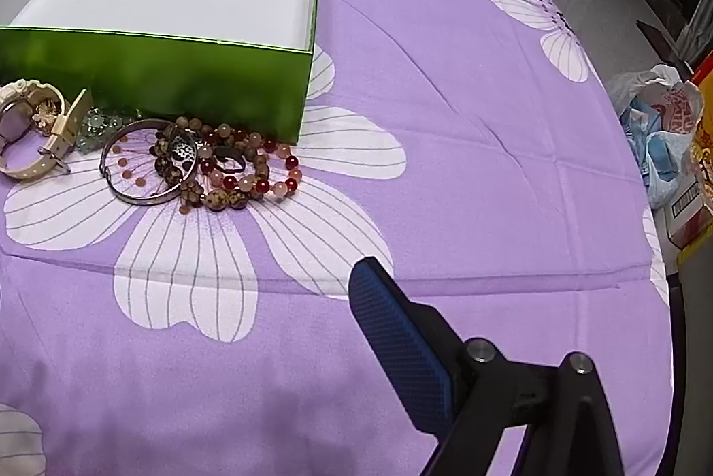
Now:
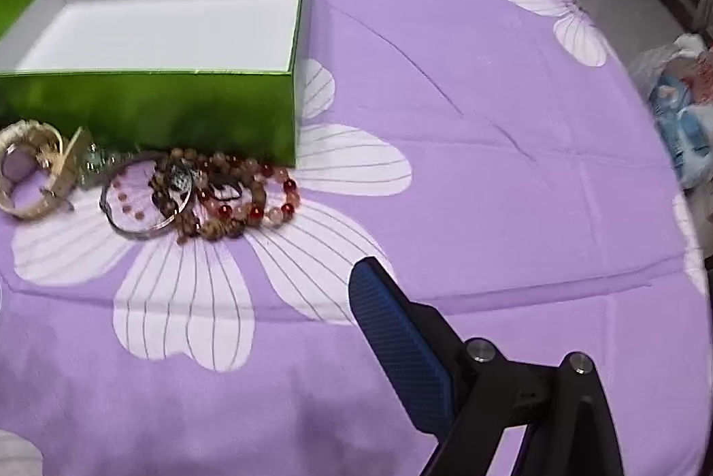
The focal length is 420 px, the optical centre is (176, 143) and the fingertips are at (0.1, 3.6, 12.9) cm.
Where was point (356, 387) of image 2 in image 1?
[356, 365]
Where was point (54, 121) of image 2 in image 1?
[55, 81]
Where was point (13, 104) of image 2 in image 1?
[11, 60]
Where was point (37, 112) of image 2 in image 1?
[36, 69]
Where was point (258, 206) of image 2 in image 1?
[263, 180]
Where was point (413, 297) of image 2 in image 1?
[412, 291]
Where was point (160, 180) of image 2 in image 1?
[163, 147]
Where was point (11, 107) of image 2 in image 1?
[7, 63]
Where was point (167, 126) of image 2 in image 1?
[171, 94]
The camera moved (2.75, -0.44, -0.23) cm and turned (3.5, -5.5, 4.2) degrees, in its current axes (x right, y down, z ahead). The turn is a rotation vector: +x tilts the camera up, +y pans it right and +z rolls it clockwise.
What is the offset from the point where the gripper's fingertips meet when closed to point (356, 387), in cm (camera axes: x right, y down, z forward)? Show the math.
Same point in image 1: (356, 365)
Lens distortion: significant, but it mostly cancels in the depth
Corrected for the turn = (356, 365) rotated by (-3.5, 5.5, -4.2) degrees = (432, 395)
Disparity in x = 432 - 356 = 76 px
Pixels from centre = 432 - 176 = 256 px
Depth = (focal length × move right - pixels from centre × move ahead) / disparity = (420 × 2.75 - 256 × (-0.23)) / 76 = (1155 - (-58.88)) / 76 = 1213.88 / 76 = 16.0 cm
Right of the camera ≈ 8.5 cm
Down from the camera ≈ 11.5 cm
From the fingertips = (right, down, depth) - fingertips = (8.5, 11.5, 16.0) - (0.1, 3.6, 12.9) = (8.4, 7.9, 3.1) cm
Between the fingers? no
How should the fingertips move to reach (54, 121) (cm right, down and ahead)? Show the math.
Same point in image 1: (55, 81)
Lens distortion: small
Corrected for the turn = (55, 81) rotated by (-3.5, 5.5, -4.2) degrees = (95, 115)
Disparity in x = 95 - 54 = 41 px
Pixels from centre = 95 - 176 = -81 px
Depth = (focal length × move right - pixels from centre × move ahead) / disparity = (420 × 2.75 - (-81) × (-0.23)) / 41 = (1155 - 18.63) / 41 = 1136.37 / 41 = 27.7 cm
Right of the camera ≈ -8.3 cm
Down from the camera ≈ -1.5 cm
From the fingertips = (right, down, depth) - fingertips = (-8.3, -1.5, 27.7) - (0.1, 3.6, 12.9) = (-8.4, -5.1, 14.8) cm
Between the fingers? no
